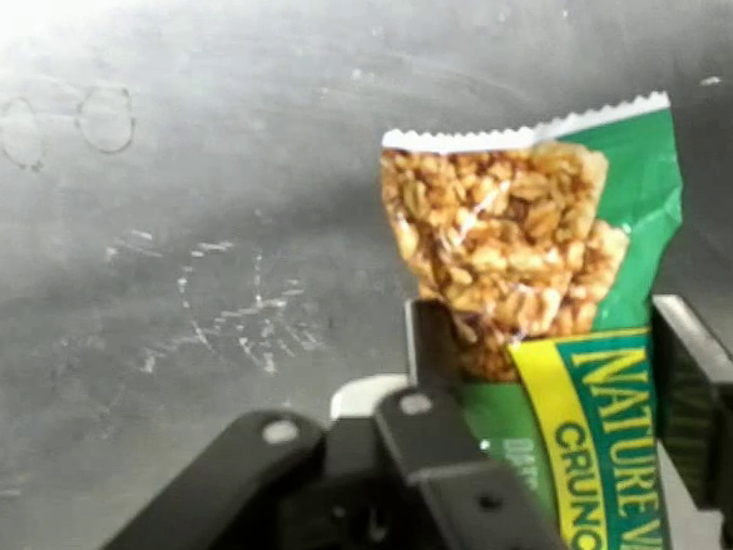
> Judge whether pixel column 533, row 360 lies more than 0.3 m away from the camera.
No
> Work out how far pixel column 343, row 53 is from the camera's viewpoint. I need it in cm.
About 22.3 cm
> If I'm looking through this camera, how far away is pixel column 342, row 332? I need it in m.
About 0.252 m
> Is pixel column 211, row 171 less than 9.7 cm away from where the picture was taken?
No
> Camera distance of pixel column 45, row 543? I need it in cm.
About 28.4 cm
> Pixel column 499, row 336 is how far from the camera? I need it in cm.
About 16.3 cm
